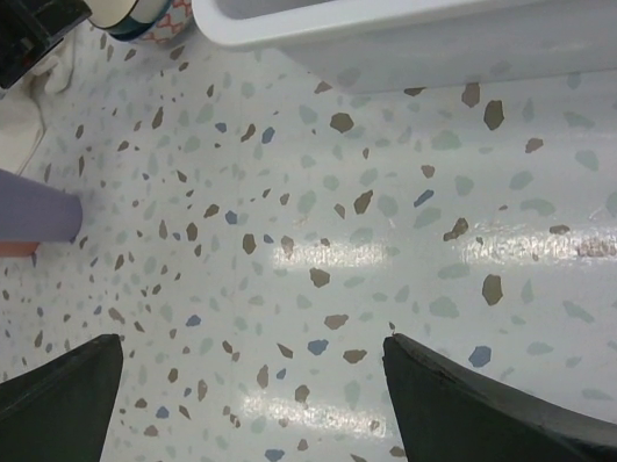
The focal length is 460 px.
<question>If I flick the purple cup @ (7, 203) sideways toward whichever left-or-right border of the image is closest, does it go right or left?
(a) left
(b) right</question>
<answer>a</answer>
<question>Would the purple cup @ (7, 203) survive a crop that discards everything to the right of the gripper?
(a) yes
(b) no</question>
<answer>a</answer>
